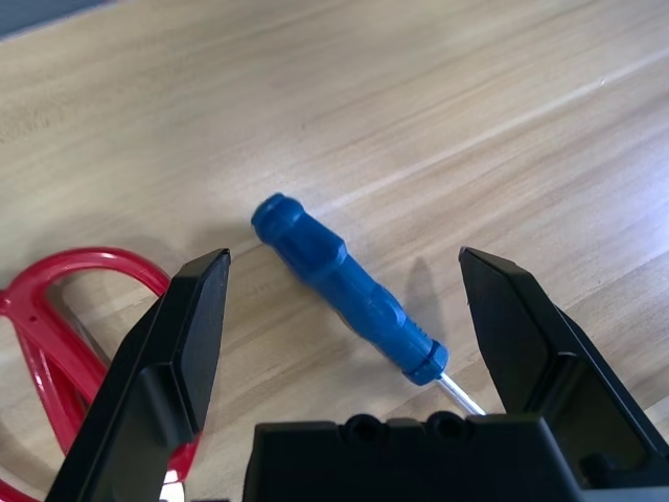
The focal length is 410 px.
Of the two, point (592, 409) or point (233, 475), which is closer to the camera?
point (592, 409)

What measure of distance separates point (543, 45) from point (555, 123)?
3.3 cm

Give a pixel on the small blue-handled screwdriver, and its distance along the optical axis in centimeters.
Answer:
(345, 287), 14.3 centimeters

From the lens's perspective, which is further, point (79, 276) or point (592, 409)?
point (79, 276)

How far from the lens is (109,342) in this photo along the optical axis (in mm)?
144

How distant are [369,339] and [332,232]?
0.04 m

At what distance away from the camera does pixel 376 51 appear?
0.521 ft

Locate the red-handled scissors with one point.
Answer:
(94, 255)

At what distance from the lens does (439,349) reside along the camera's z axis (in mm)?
152

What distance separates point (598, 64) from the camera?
17.1 cm

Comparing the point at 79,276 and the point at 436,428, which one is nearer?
the point at 436,428

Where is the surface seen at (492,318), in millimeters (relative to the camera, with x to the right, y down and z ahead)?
(42, 17, 110)

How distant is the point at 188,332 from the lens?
0.283 feet

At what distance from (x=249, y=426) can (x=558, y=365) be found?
0.361 ft

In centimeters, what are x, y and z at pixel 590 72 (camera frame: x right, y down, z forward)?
(10.7, -7.6, 17.0)

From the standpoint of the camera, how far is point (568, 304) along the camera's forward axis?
0.547ft

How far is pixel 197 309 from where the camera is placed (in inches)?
3.70

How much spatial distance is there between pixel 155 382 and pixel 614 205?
18.3 centimetres

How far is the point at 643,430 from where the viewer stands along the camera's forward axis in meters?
0.07
